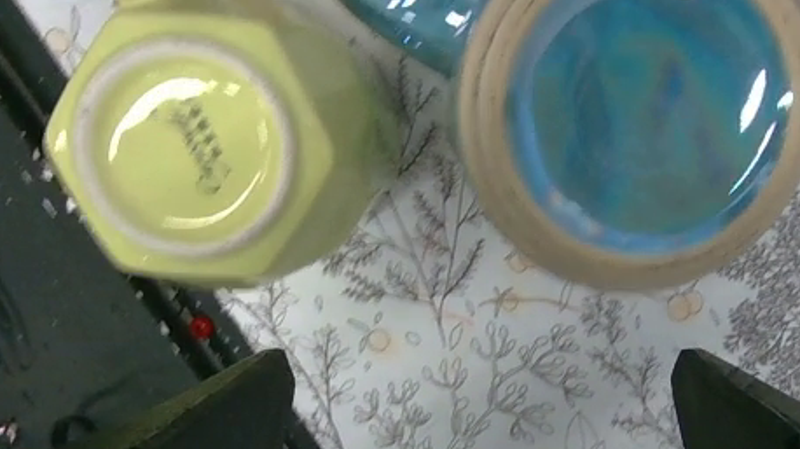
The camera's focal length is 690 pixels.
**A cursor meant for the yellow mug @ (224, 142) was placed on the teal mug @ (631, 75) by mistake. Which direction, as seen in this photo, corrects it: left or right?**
left

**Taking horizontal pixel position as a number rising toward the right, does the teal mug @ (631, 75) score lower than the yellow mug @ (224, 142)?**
no

